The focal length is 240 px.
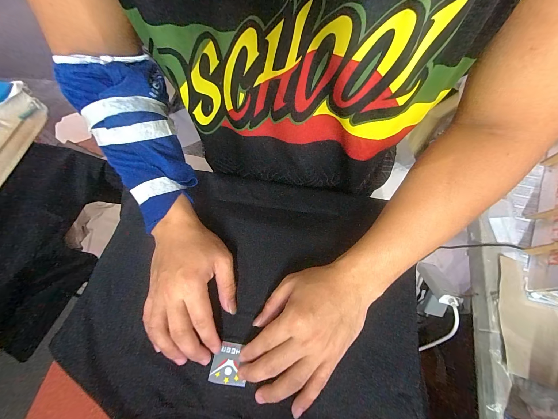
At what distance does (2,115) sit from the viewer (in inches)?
11.18

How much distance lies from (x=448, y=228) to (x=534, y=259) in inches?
12.89

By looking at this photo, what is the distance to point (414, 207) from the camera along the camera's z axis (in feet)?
0.808

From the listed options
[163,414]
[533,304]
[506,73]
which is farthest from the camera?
[533,304]

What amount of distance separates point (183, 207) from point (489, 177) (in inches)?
12.28

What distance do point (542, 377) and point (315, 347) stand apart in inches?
15.58

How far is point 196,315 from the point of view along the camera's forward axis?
0.827 ft

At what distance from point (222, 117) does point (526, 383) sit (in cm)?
56.6

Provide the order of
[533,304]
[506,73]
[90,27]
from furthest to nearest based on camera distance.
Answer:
[533,304]
[90,27]
[506,73]

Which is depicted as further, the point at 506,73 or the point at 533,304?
the point at 533,304

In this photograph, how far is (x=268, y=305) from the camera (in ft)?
0.897

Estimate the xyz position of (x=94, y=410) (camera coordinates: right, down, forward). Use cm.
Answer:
(-19.7, 21.4, 26.0)

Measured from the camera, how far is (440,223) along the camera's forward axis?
24.1cm

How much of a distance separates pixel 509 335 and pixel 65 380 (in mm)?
605

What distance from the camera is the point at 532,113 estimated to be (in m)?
0.193

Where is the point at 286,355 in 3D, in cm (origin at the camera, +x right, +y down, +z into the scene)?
(0.7, 13.8, 23.1)

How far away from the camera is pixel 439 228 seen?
241 mm

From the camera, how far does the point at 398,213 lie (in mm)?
255

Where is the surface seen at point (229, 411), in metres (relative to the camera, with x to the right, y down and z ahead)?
(-0.052, 0.215, 0.259)

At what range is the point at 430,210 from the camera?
0.789 feet

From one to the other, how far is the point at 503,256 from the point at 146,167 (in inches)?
22.75

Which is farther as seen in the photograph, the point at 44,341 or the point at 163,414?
the point at 44,341

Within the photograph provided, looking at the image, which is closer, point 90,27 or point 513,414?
point 90,27
